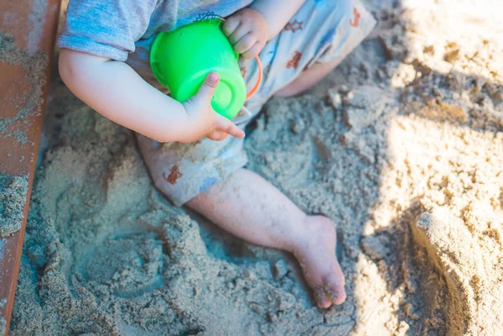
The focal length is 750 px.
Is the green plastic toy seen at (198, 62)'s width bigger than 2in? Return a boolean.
True
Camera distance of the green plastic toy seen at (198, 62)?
Roughly 88.0cm
